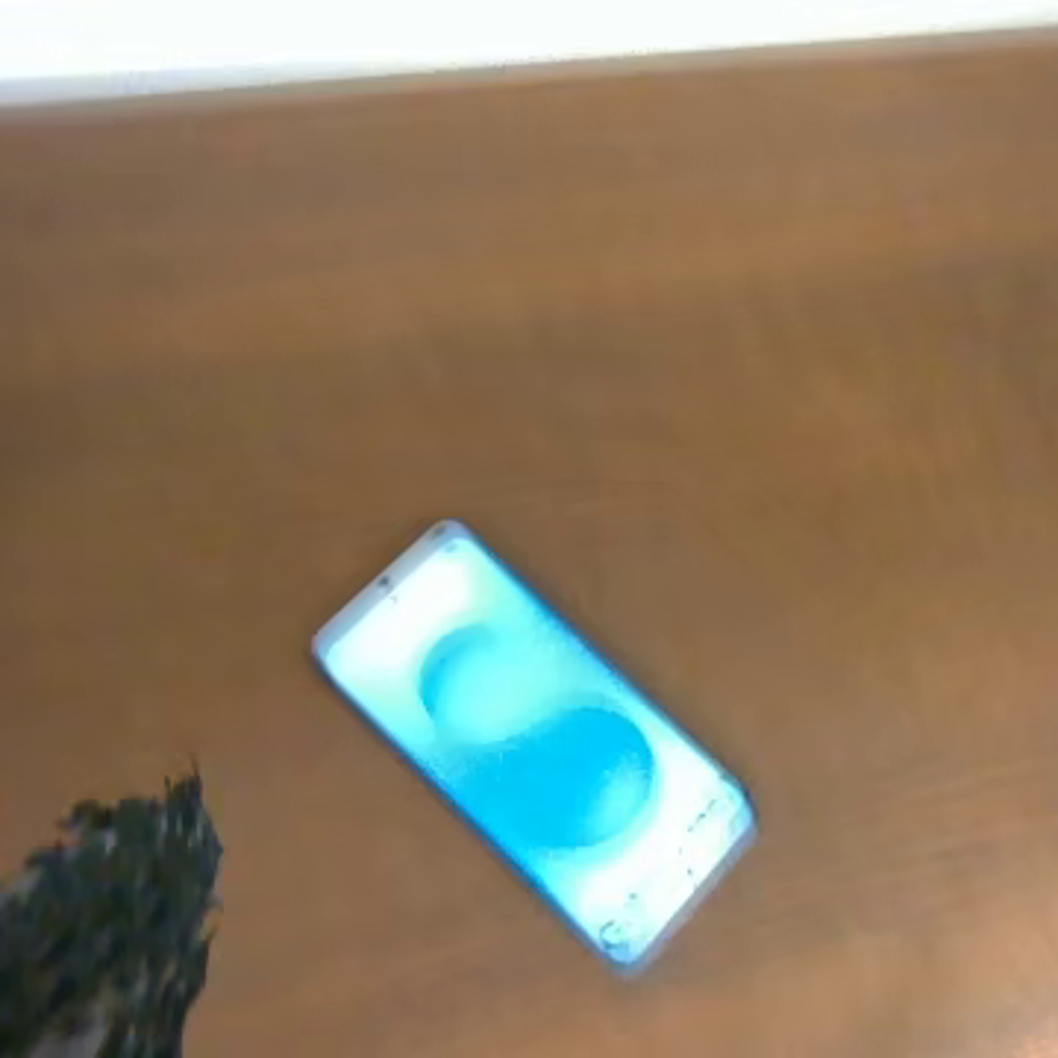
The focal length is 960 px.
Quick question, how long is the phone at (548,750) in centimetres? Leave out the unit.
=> 17.2
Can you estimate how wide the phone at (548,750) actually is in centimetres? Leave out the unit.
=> 7.5
